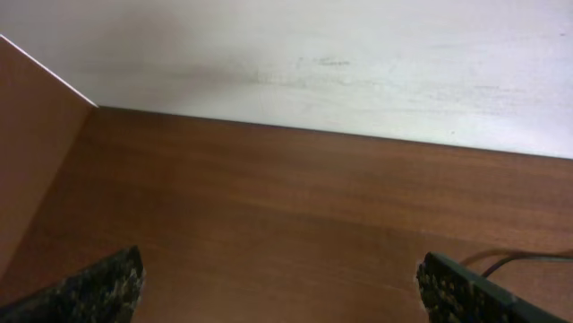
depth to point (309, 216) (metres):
0.465
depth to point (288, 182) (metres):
0.494
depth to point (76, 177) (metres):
0.565
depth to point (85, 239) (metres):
0.508
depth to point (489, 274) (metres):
0.396
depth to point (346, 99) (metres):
0.429
